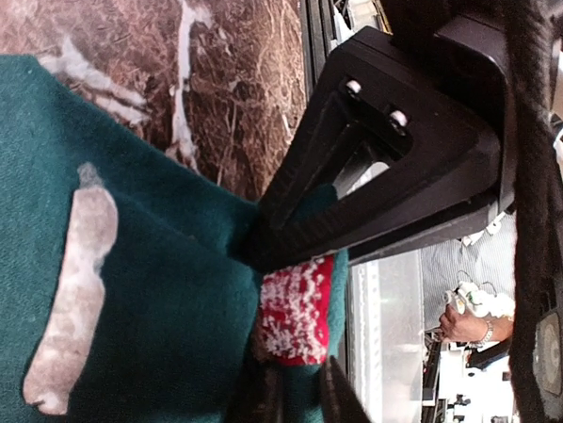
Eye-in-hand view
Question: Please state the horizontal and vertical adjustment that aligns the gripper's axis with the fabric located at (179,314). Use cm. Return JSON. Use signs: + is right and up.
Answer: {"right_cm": -2.9, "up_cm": 3.2}

